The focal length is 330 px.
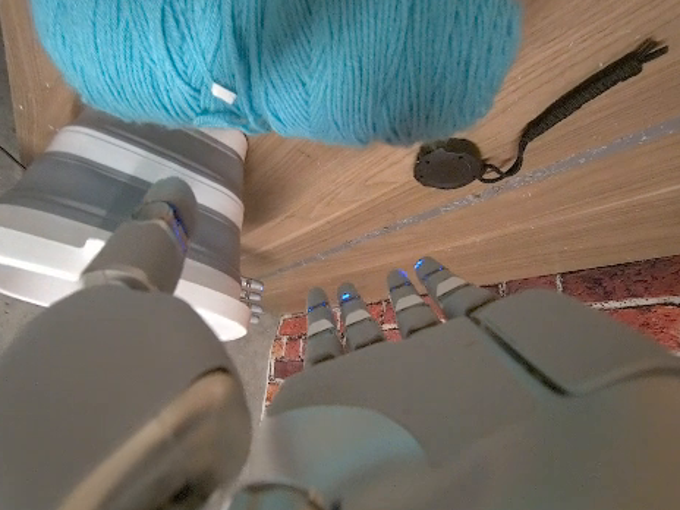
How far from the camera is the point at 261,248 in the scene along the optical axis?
643 mm

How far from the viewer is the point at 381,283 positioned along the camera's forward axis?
28.34 inches

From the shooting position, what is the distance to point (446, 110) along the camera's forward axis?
188 millimetres

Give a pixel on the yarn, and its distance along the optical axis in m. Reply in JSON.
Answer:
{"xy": [287, 52], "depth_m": 0.182}

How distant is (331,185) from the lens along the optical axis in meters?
0.430

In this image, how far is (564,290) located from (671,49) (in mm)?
387

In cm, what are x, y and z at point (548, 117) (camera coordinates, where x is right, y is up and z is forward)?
(17.7, 10.7, 29.0)

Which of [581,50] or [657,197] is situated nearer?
[581,50]

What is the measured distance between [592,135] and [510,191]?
9.4cm

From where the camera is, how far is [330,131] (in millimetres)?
209

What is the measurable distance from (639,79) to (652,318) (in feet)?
1.146

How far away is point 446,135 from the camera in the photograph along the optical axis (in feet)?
0.685

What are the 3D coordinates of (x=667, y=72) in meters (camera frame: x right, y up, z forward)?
(0.241, 0.123, 0.257)

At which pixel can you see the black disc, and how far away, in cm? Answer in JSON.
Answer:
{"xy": [450, 166], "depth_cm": 33.8}

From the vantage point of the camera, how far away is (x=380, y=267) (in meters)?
0.648

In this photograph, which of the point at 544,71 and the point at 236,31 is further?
the point at 544,71

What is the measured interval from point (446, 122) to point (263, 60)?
0.110m

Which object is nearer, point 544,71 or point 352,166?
point 544,71

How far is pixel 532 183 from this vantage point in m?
0.381
